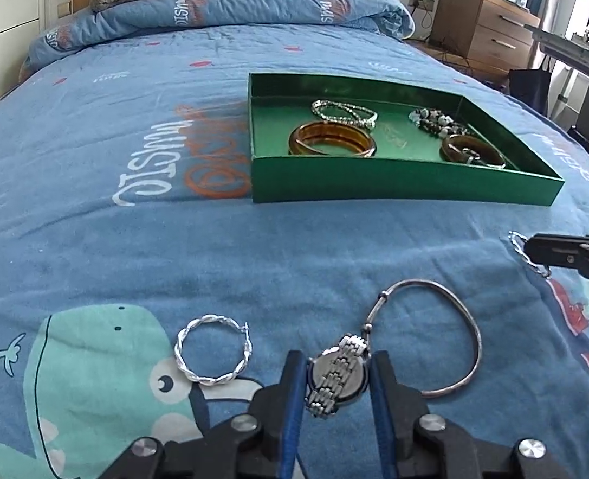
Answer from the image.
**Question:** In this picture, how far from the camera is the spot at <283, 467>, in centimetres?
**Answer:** Roughly 6.4 cm from the viewpoint.

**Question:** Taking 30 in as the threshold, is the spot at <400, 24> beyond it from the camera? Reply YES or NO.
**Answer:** YES

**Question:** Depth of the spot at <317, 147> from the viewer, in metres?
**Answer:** Approximately 0.289 m.

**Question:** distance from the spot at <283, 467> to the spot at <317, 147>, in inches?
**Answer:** My estimate is 10.3 in.

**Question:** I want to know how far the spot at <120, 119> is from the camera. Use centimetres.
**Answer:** It's about 34.6 cm away.

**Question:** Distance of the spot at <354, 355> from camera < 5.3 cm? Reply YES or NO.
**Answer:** NO

